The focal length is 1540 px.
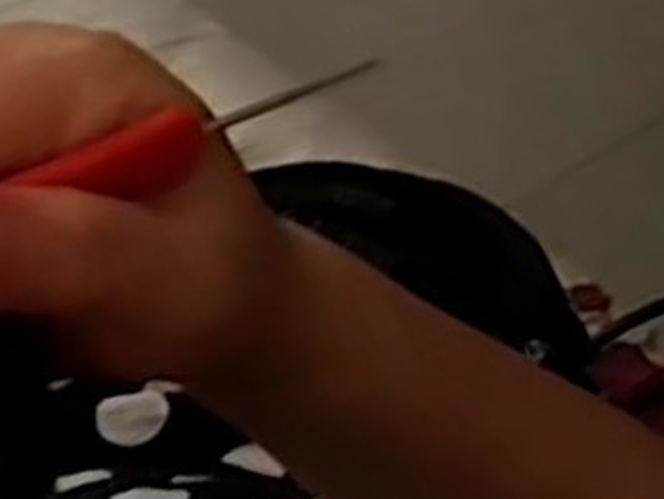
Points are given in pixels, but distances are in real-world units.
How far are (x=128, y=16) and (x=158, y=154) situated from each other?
0.716m

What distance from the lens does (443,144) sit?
222.7 cm

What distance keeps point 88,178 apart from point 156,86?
2.0cm

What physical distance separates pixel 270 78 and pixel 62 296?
0.718 m

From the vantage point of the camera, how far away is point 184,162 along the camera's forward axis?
279 mm

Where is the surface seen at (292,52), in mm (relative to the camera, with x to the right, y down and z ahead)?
(-55, -282, 2229)

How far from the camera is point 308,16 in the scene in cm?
223.5

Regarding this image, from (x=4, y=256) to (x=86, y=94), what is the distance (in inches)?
1.40

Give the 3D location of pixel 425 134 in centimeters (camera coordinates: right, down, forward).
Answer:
(13.5, -16.5, 221.9)

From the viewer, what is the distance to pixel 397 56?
2211mm

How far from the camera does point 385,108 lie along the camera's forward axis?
223.3 cm

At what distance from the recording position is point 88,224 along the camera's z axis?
256mm

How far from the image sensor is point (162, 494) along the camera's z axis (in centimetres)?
46.6

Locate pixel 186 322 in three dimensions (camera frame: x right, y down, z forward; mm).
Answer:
(-25, 12, 274)

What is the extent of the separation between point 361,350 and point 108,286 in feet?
0.318

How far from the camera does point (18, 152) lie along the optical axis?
0.261 meters

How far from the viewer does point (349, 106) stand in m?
2.254

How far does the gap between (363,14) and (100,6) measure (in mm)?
1287
